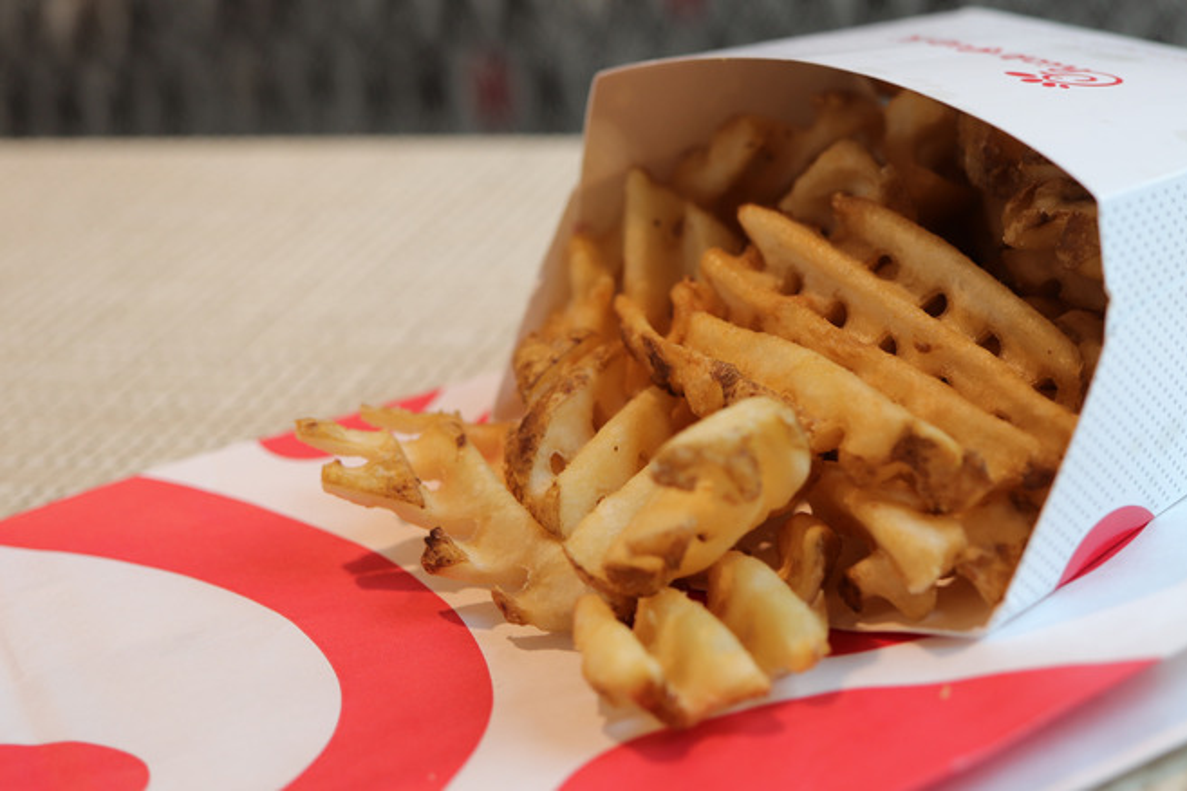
Q1. What depth does the camera see the golden brown fry at (x=902, y=325) at? Use cm. Round it.
A1. ~31 cm.

